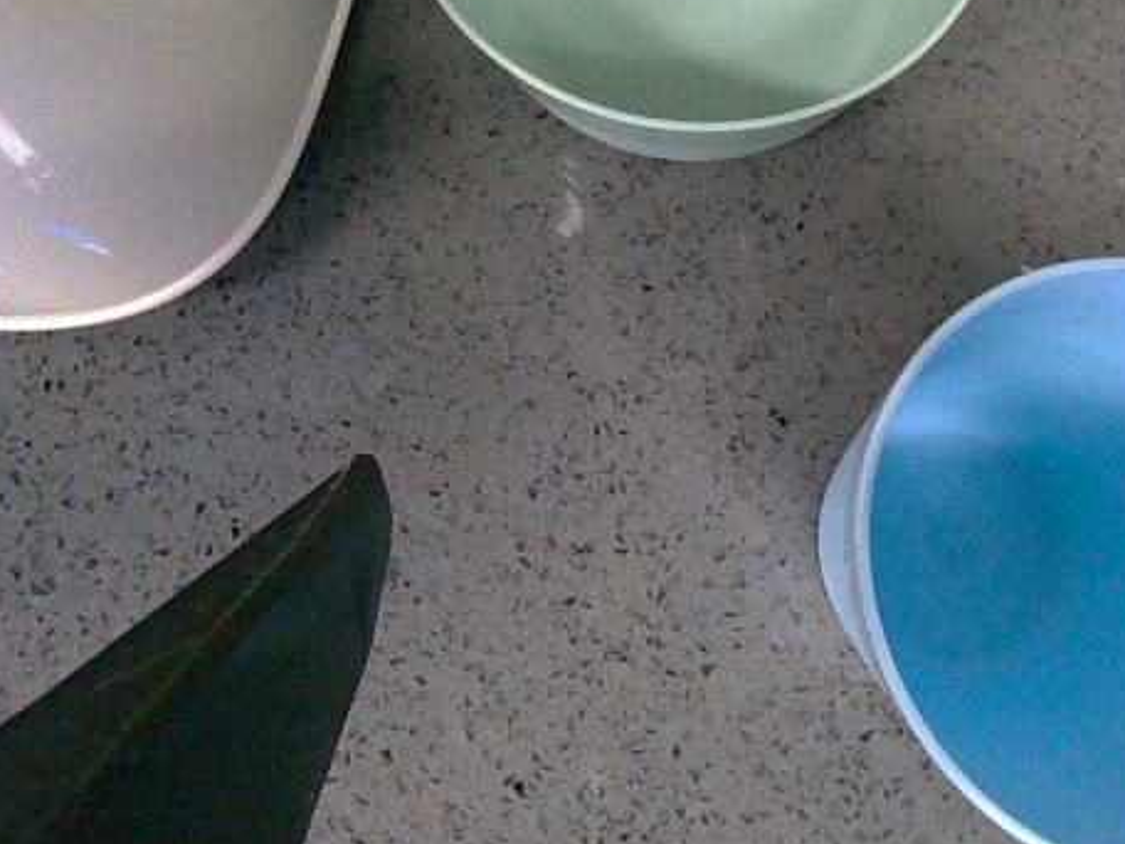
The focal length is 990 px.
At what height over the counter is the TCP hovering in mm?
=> 105 mm.
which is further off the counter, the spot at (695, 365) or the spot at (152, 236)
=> The spot at (152, 236).
